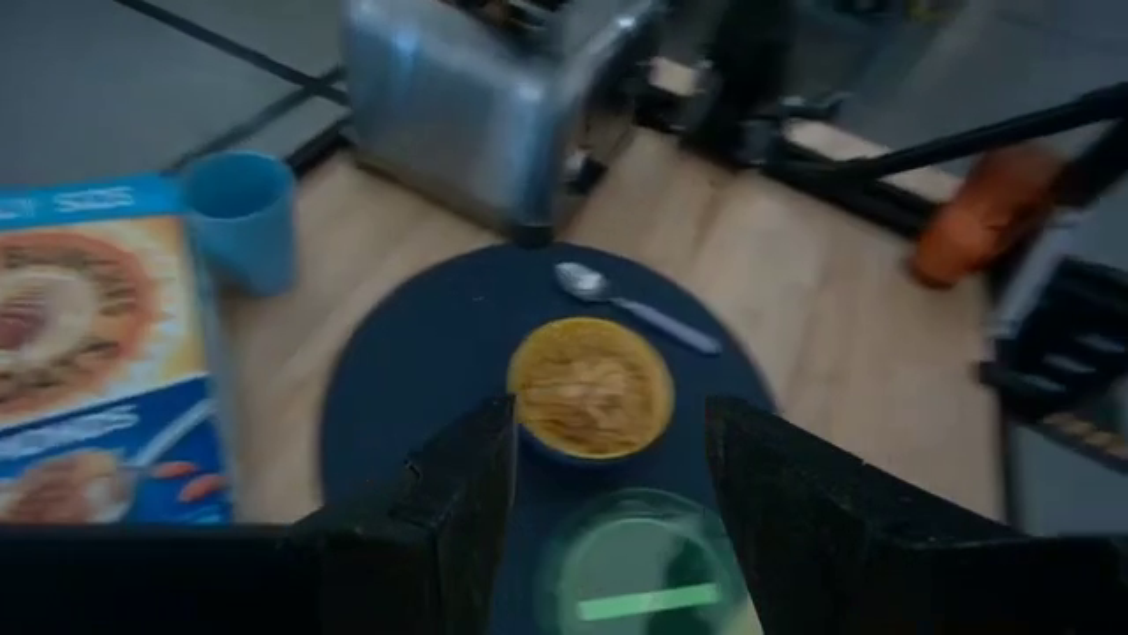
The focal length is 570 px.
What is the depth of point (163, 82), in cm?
197.7
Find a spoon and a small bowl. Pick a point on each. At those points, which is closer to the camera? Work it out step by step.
Spoon: at (586, 283), depth ≈ 54.8 cm
Small bowl: at (561, 332), depth ≈ 46.0 cm
Compare the depths: 46.0 < 54.8
Closer: small bowl
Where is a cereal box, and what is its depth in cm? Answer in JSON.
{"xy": [111, 404], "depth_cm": 35.9}
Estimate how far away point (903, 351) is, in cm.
59.1
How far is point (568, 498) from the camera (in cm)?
43.1
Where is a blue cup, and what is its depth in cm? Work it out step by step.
Pixel: (237, 184)
Edges: (238, 152), (241, 286)
Size in pixels = √((241 - 238)² + (286 - 152)²) = 134 px
Real size ≈ 10.6 cm
Depth = focal length × real size / size in pixels = 570 × 10.6 / 134 = 45.1 cm
